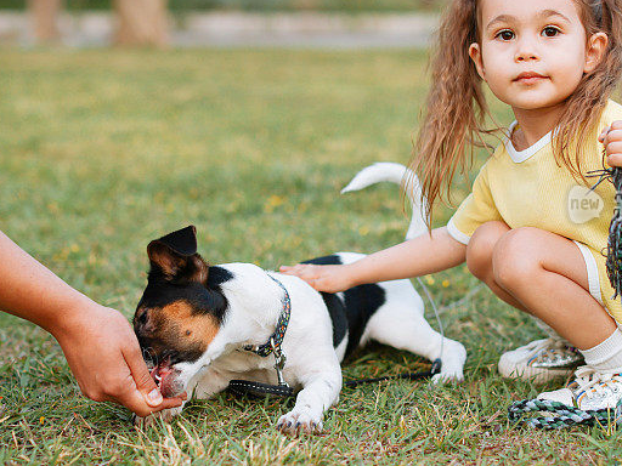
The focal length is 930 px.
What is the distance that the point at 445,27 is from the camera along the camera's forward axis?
301 centimetres

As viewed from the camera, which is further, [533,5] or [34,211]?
[34,211]

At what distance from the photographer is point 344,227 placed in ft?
16.6

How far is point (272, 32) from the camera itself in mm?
30296

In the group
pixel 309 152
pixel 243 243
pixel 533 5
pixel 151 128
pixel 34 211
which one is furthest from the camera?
pixel 151 128

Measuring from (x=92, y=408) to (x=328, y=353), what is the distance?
0.74m

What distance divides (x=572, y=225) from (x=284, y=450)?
109cm

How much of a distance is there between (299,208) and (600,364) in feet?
9.80

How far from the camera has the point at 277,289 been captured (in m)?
2.85

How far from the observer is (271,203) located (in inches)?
223

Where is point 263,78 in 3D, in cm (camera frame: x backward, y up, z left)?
(-1431, 240, 74)

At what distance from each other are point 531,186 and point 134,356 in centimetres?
129

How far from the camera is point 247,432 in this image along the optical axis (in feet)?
8.97

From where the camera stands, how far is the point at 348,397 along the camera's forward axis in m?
2.96

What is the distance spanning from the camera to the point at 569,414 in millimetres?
2662

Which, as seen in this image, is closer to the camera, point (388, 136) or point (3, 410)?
point (3, 410)

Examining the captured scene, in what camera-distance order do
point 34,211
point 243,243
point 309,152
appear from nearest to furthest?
point 243,243
point 34,211
point 309,152

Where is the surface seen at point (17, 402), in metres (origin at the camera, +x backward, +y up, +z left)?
(-2.96, -0.53, 0.92)

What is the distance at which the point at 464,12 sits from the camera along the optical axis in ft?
9.69

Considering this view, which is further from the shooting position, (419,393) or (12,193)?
(12,193)

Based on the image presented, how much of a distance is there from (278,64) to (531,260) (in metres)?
14.4

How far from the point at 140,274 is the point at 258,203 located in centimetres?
147

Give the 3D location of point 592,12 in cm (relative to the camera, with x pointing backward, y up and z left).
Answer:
(-272, 66, -84)
